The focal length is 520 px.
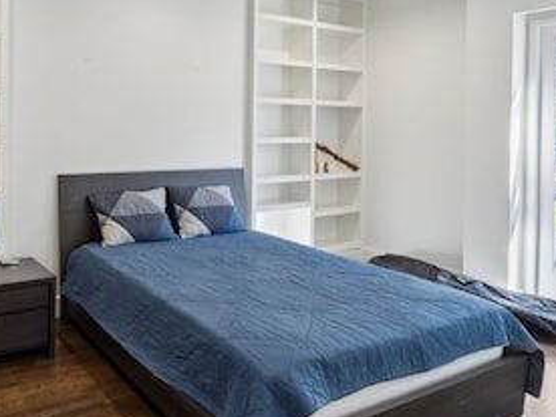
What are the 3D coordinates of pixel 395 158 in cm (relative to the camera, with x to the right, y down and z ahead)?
(105, -53, 542)

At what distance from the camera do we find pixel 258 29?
4.56 meters

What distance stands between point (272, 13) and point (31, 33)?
8.12 feet

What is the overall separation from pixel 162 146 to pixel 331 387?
2.52 meters

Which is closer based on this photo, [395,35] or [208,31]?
[208,31]

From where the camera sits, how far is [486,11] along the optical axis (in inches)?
176

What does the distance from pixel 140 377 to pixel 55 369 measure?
601mm

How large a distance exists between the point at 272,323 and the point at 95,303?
4.08ft

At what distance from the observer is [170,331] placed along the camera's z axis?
2.41 metres

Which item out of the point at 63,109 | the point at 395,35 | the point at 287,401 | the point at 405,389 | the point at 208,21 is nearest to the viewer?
the point at 287,401

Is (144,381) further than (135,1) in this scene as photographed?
No

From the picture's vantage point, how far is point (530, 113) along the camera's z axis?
462cm

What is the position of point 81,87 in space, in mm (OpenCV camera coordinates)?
(-1435, -880, 3491)

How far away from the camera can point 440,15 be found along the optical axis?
4949 millimetres

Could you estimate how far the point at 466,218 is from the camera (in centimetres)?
485

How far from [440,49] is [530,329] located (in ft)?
7.77

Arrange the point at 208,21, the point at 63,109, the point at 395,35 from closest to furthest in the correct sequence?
the point at 63,109 < the point at 208,21 < the point at 395,35

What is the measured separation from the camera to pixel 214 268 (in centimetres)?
313

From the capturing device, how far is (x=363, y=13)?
543cm

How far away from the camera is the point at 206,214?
398cm

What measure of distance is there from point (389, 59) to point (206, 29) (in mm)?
2004

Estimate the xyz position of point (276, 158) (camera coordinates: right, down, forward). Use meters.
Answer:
(-0.06, -0.52, 5.19)
